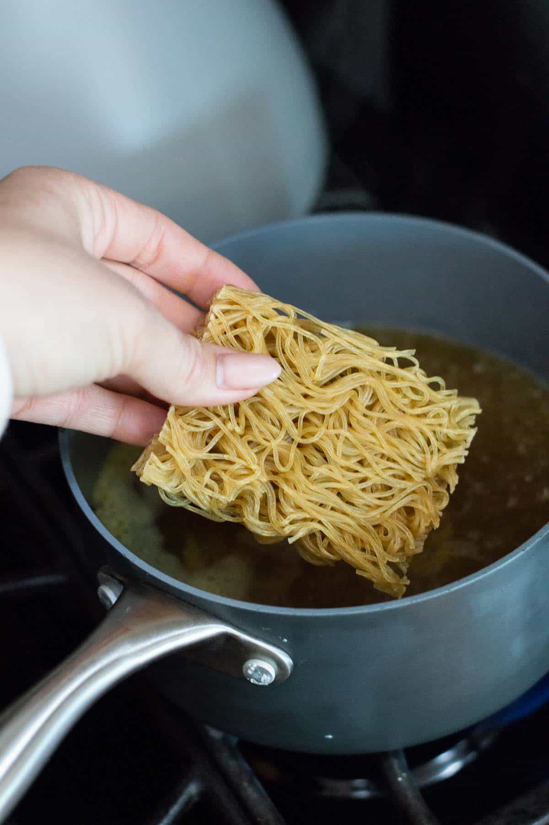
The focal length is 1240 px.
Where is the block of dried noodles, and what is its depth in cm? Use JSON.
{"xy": [318, 442], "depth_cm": 39.4}
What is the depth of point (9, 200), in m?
0.347
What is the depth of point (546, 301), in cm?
43.1
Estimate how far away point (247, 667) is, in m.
0.339
